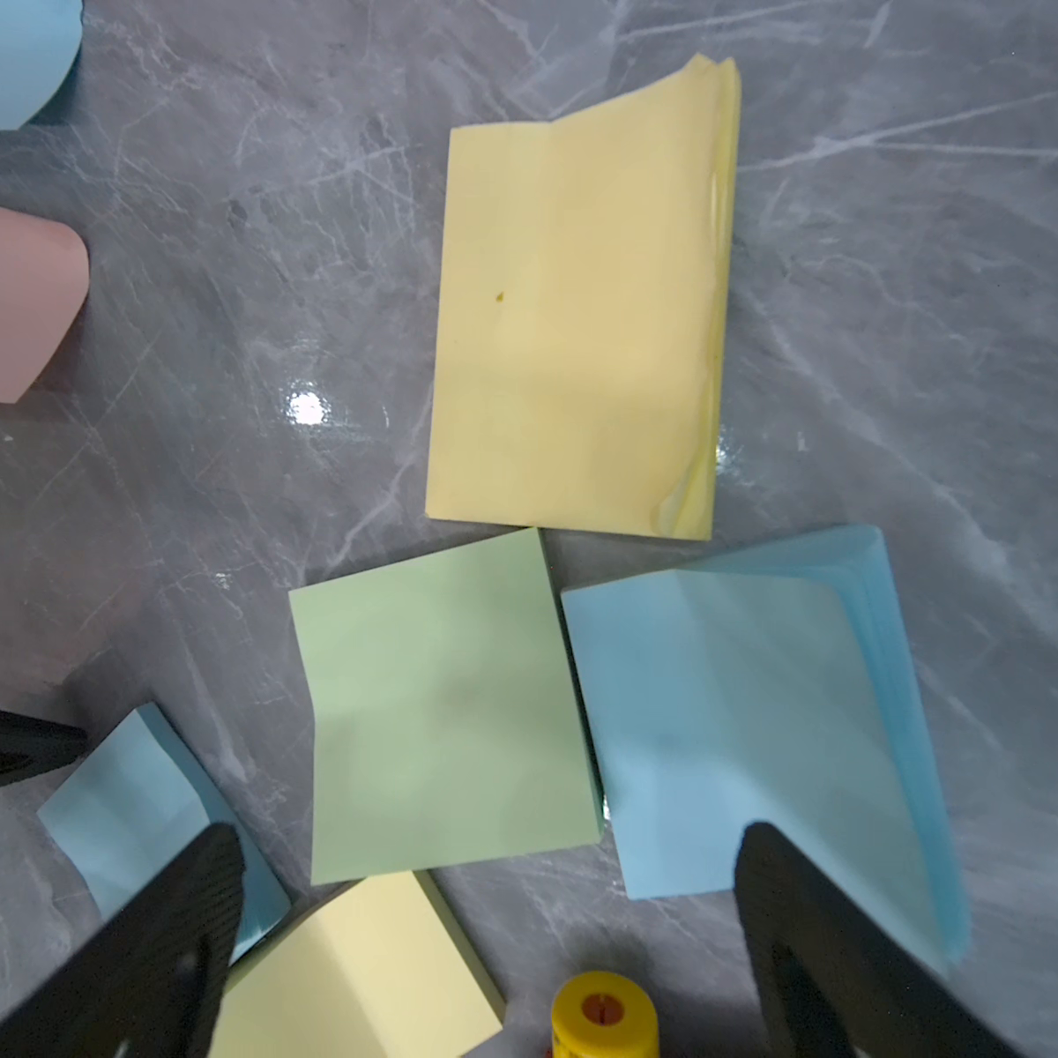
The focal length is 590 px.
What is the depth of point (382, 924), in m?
0.17
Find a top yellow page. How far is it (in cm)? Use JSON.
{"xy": [587, 214], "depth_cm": 15.4}
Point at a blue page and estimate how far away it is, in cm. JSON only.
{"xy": [140, 799], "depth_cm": 19.1}
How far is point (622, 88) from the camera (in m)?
0.17
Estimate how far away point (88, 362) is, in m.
0.20
